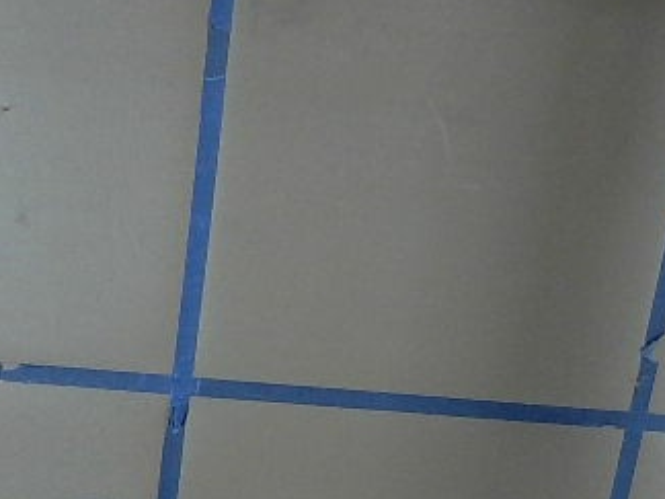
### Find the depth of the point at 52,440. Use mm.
About 488 mm.

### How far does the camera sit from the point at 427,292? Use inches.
About 19.0 in.

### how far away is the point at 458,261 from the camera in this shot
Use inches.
About 18.8 in.

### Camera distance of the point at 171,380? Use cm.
About 48.4 cm.

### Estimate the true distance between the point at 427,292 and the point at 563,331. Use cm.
About 7.5 cm.

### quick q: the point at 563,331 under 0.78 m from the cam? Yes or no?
Yes.

